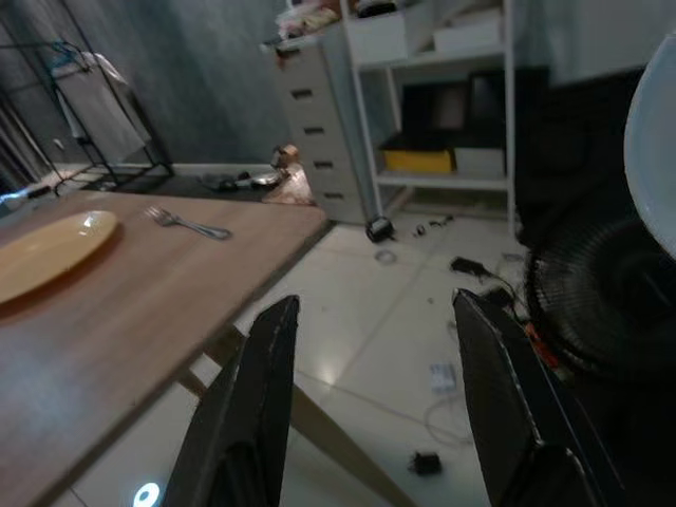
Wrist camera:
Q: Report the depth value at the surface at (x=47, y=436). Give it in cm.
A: Approx. 34.9 cm
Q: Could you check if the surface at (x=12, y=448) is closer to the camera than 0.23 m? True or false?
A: False
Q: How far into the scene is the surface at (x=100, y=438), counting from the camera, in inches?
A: Approx. 12.9 in
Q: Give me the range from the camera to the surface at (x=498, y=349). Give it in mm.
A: Approx. 82 mm
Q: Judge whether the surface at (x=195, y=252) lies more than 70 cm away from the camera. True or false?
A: False
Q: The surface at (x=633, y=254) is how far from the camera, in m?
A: Approx. 0.591 m
